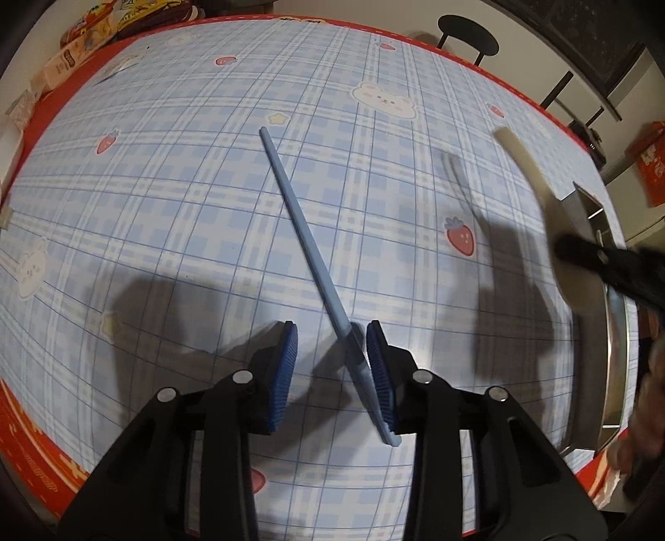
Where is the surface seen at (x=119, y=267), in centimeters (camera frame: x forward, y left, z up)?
(12.1, 13.6, -0.1)

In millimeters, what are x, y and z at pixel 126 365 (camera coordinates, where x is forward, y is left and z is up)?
(105, 120, -57)

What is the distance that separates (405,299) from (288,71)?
24.2cm

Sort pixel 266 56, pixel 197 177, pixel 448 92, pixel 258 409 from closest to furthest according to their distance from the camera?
pixel 258 409 < pixel 197 177 < pixel 266 56 < pixel 448 92

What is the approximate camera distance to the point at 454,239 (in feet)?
0.533

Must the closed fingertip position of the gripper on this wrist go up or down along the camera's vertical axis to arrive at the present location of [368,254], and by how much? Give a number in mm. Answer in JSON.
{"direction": "up", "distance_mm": 42}

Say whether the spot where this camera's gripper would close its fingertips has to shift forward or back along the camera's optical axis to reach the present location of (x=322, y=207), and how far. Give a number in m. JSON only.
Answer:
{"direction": "forward", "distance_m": 0.024}

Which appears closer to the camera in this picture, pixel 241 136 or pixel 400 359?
pixel 400 359

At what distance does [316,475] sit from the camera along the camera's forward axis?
10.3 cm

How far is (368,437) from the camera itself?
0.115 m

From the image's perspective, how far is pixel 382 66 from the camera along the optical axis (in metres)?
0.233

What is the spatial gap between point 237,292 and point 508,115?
409mm

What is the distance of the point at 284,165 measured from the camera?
16.1 centimetres

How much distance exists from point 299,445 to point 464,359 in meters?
0.109

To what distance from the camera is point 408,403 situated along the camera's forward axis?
2.80 inches

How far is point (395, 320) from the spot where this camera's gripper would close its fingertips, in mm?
37

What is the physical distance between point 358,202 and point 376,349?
95 millimetres

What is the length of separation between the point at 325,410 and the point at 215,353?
0.212 feet

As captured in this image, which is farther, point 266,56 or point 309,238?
point 266,56

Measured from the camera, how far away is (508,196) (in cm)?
19.0

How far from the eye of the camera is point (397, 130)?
191mm

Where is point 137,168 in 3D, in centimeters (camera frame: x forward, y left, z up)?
(14.5, 15.2, 7.7)

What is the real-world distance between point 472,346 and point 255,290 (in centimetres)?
13.6

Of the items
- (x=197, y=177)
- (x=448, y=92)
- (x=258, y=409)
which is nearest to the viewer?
(x=258, y=409)

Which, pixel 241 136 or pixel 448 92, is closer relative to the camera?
pixel 241 136

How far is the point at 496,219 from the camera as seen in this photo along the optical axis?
17.7 centimetres

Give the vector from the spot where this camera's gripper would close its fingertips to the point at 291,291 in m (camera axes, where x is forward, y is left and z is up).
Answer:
(0.005, 0.022, 0.022)
